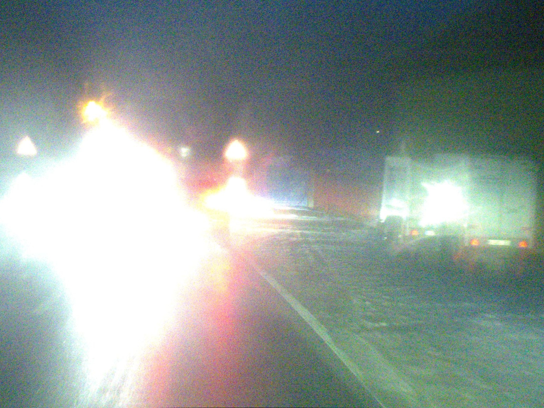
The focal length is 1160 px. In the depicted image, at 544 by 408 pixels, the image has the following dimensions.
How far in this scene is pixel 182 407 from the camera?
26.3 feet

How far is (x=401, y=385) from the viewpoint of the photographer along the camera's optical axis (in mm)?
8648

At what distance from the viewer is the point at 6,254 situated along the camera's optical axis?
52.1 meters

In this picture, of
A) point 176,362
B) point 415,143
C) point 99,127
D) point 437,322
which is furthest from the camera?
point 99,127

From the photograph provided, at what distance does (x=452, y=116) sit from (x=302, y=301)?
827 inches

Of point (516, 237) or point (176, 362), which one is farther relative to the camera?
point (516, 237)

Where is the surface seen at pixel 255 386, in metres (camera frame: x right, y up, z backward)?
(-0.12, -1.37, -8.84)

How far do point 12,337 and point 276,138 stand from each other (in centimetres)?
4213

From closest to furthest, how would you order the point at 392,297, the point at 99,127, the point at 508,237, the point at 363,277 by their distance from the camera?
the point at 392,297 → the point at 363,277 → the point at 508,237 → the point at 99,127

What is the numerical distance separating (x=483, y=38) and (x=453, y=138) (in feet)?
10.9

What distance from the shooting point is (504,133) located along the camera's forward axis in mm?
30225

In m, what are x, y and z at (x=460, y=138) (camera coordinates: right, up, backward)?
(5.42, 1.86, -33.58)

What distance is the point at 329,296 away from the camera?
15.9 meters

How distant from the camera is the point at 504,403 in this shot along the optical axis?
25.2 ft

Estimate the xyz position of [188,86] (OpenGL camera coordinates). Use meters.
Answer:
(-3.76, 5.28, -52.80)

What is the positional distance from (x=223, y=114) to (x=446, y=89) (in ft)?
63.6

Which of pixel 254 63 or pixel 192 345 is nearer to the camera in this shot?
pixel 192 345

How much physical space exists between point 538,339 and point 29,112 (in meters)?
43.8

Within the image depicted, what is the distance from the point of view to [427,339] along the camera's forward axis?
35.3 ft

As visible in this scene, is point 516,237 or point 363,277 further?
point 516,237

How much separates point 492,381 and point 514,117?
71.0 feet

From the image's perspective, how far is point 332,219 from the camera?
48.9m

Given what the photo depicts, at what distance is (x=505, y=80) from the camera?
30217 millimetres
